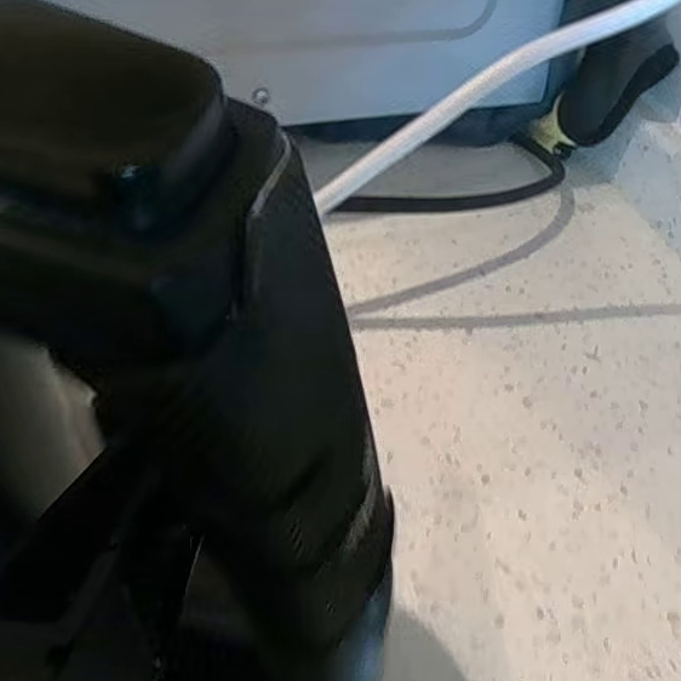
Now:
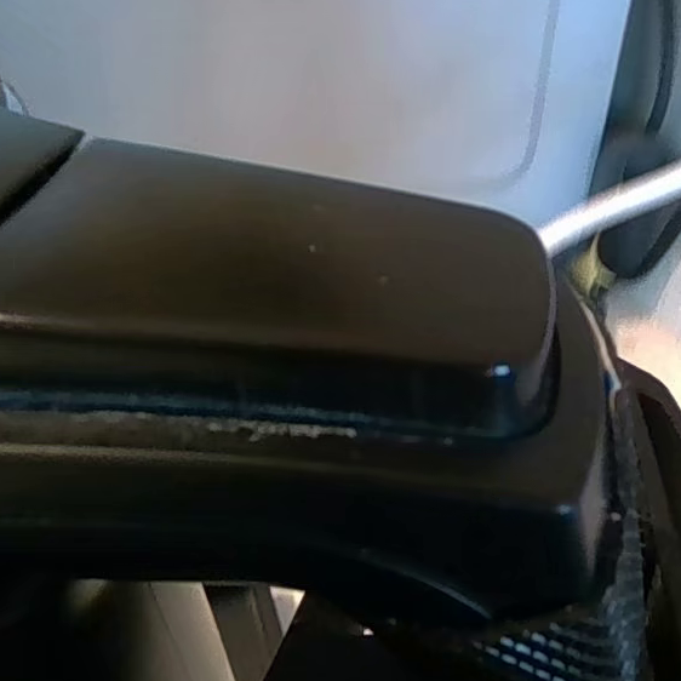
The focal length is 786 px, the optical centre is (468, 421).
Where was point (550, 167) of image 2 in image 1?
[510, 18]
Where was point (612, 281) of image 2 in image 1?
[573, 147]
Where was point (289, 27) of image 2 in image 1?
out of view
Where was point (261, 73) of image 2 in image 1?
out of view
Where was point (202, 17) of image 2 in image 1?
out of view
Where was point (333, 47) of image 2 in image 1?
out of view
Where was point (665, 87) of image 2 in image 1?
out of view
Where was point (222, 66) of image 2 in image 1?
out of view
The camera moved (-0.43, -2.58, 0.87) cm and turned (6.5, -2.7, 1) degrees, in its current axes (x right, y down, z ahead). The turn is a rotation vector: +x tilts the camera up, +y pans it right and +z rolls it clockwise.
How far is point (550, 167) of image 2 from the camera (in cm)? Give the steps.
In image 1: (510, 18)
Lens distortion: small
With the camera's turn undone = (510, 18) rotated by (-6.5, 2.7, -1) degrees = (538, 123)
Shift in y = 123 − 167 = -44 px
Pixels from centre = 123 − 421 = -298 px
Depth = (focal length × move down − pixels from centre × move ahead) / shift = (786 × (-2.58) − (-298) × 0.87) / (-44) = (-2027.88 − (-259.26)) / (-44) = -1768.62 / (-44) = 40.2 cm
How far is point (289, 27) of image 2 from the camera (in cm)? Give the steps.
In image 1: out of view, so can't triangulate
Depth by eye ≈ 29.7 cm
